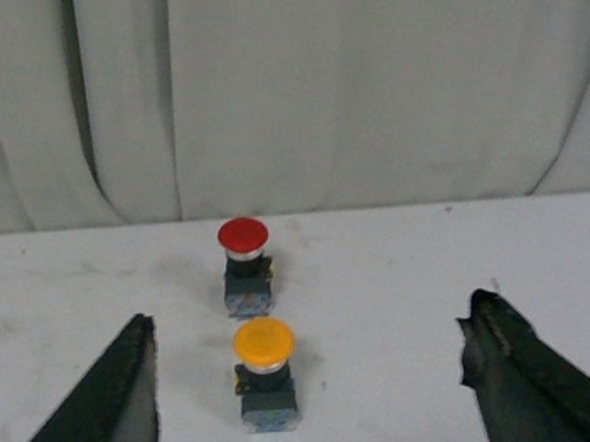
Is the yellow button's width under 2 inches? Yep
